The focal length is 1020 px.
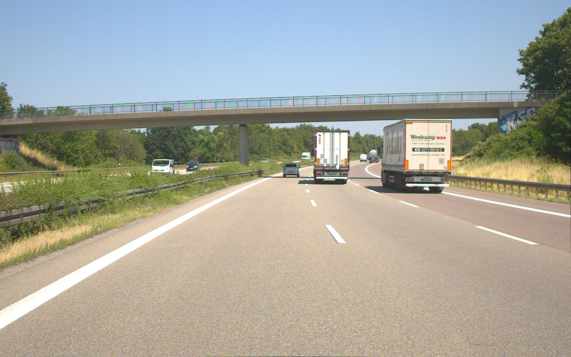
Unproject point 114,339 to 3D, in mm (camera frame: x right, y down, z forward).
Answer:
(-1445, 1401, 8726)

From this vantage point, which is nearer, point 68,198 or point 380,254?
point 380,254

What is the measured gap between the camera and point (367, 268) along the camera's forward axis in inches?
580

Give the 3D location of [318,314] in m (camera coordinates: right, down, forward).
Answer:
(0.36, 1.41, 10.39)

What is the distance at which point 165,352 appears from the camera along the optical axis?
26.8ft

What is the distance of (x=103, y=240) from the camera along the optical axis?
63.7 ft

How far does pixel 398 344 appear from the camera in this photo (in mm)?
8568

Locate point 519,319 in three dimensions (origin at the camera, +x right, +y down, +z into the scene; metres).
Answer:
(2.33, 1.41, 10.06)

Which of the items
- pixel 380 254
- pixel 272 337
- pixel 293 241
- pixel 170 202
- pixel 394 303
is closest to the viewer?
pixel 272 337

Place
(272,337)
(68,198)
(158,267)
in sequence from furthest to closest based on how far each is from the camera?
(68,198), (158,267), (272,337)

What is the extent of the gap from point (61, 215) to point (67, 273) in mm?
8855

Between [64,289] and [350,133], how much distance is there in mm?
62974

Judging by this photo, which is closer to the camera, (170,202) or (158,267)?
(158,267)

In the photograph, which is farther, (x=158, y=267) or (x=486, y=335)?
(x=158, y=267)

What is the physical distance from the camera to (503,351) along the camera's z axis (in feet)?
27.4

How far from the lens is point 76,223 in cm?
2375

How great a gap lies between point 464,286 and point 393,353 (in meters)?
4.71

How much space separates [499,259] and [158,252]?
18.6 ft

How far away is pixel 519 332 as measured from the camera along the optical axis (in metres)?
9.34

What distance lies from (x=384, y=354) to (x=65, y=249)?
10963 mm

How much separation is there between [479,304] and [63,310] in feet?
14.7

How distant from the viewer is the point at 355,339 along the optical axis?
886 cm

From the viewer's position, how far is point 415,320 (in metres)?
9.98
